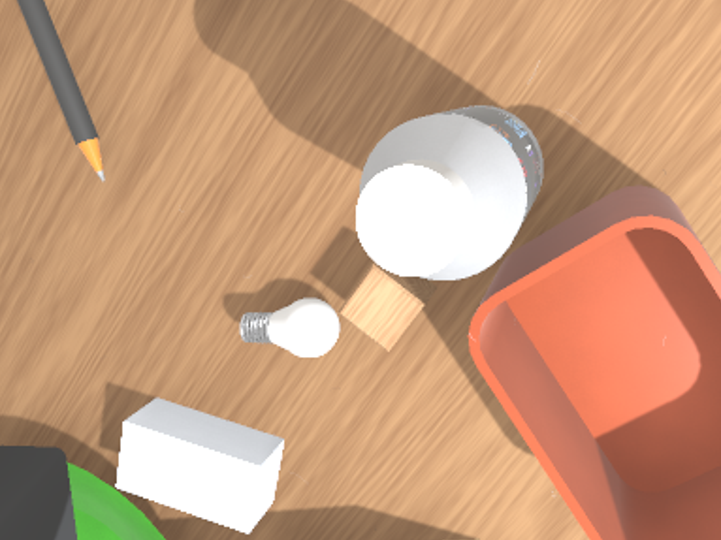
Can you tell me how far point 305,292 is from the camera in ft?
1.11

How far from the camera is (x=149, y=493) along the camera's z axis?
36.0cm

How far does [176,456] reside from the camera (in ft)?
1.15

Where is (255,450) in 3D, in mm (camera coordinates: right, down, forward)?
(-46, 82, 348)

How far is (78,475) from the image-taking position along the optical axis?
37.7 centimetres

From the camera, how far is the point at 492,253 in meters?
0.22

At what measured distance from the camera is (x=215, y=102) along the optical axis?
327 millimetres

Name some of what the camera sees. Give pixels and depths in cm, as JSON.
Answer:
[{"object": "bottle", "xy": [448, 192], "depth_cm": 18.5}, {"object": "bulb", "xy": [294, 328], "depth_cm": 31.4}, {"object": "pen", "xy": [55, 63], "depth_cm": 33.7}, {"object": "block", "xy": [386, 303], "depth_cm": 29.6}, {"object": "bin", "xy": [650, 397], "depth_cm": 29.5}]

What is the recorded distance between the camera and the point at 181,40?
325mm

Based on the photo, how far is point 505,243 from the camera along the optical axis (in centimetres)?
21.7
